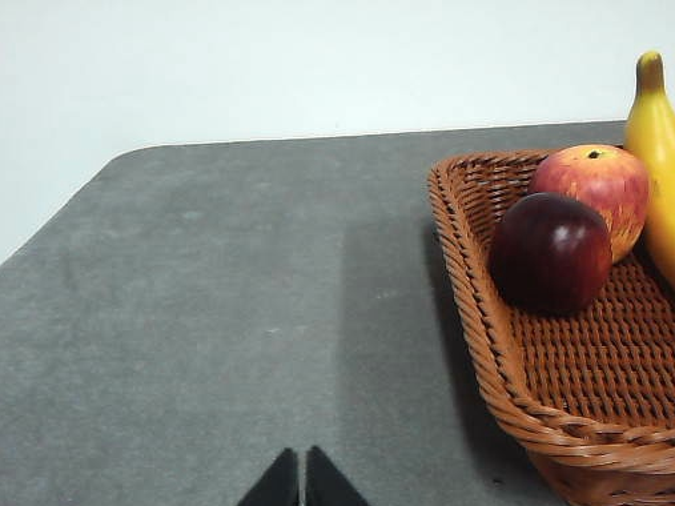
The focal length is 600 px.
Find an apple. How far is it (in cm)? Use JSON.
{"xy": [602, 176], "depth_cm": 35.1}
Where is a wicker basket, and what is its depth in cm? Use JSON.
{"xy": [605, 392], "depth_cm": 28.9}
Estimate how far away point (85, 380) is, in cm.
34.5
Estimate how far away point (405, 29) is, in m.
0.639
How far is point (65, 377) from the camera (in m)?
0.348
